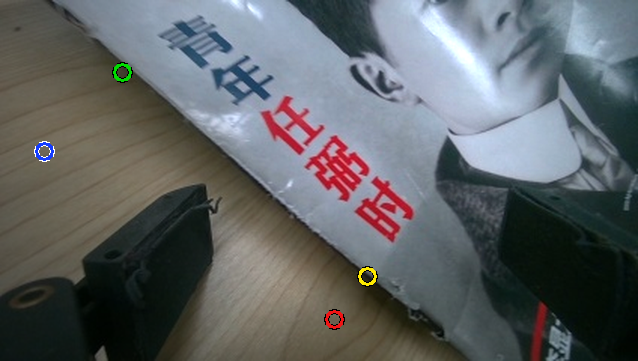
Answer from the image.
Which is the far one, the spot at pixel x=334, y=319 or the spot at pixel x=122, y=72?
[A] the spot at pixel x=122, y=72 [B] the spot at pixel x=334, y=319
A
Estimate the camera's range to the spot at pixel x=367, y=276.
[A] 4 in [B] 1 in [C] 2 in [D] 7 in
A
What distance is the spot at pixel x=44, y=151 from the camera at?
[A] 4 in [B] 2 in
A
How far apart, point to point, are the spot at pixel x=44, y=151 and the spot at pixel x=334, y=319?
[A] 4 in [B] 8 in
A
